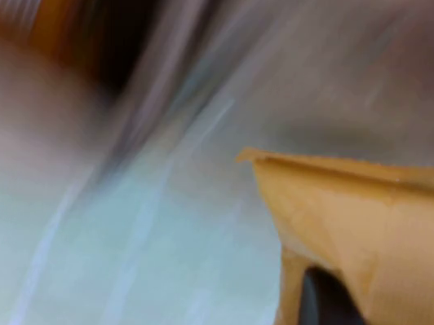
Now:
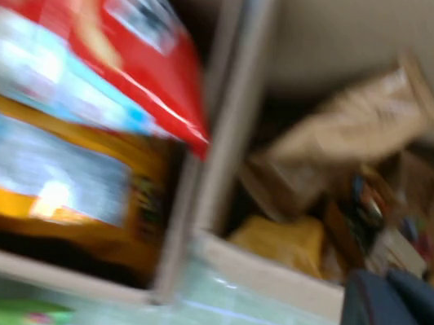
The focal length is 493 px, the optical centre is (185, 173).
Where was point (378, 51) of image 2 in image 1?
out of view
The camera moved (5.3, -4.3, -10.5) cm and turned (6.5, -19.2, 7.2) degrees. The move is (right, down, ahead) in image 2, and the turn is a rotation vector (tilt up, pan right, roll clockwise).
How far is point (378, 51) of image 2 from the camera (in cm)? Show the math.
In image 1: out of view, so can't triangulate
Depth by eye ≈ 28.9 cm
